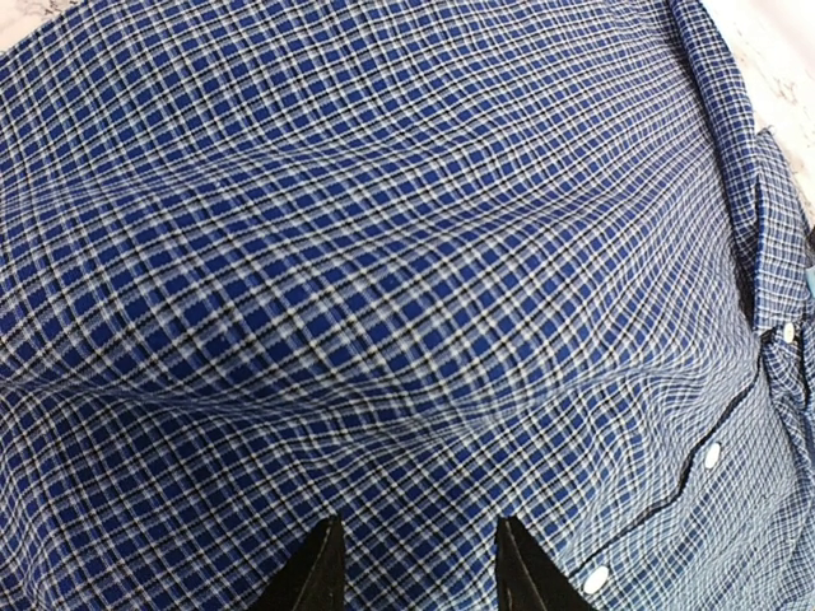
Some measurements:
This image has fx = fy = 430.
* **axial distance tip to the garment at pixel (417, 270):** 2.3 cm.
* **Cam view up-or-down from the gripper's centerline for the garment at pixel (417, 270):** Up.
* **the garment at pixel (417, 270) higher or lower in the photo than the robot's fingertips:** Higher.
